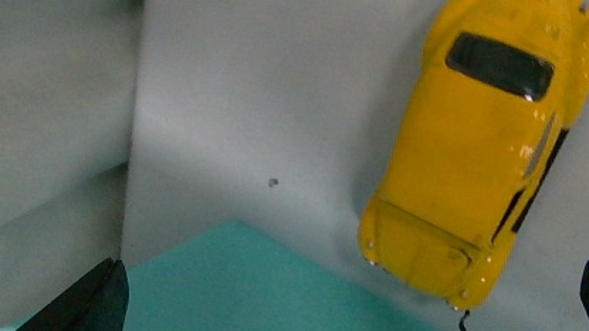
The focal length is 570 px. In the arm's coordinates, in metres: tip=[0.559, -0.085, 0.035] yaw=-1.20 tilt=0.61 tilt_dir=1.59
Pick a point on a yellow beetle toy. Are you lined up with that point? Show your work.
Yellow beetle toy: pixel (486, 135)
Going straight down, the gripper lands at: (450, 166)
Offset right in the picture ≈ 0.007 m
Offset up in the picture ≈ 0.009 m
Picture right, in the arm's axes = (cos(yaw), sin(yaw)) = (cos(-1.20), sin(-1.20)) = (0.362, -0.932)
Picture up, in the arm's axes = (-sin(yaw), cos(yaw)) = (0.932, 0.362)
Move = offset right · picture right + offset up · picture up = 0.007 · (0.362, -0.932) + 0.009 · (0.932, 0.362) = (0.011, -0.003) m
Goal = tip + move = (0.559, -0.085) + (0.011, -0.003) = (0.570, -0.088) m
Distance to move = √(0.011² + (-0.003)²) = 0.011 m
Lined up (within 0.02 m)? 0.011 < 0.02, so yes
